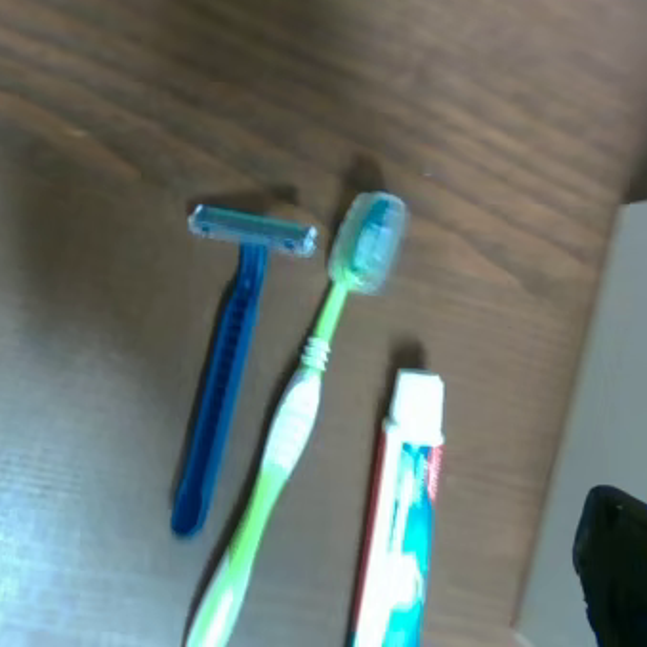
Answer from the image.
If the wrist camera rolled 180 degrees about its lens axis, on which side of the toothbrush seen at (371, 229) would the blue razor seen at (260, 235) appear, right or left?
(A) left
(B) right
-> B
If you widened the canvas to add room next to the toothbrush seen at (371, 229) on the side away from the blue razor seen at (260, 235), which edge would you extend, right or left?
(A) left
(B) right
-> B
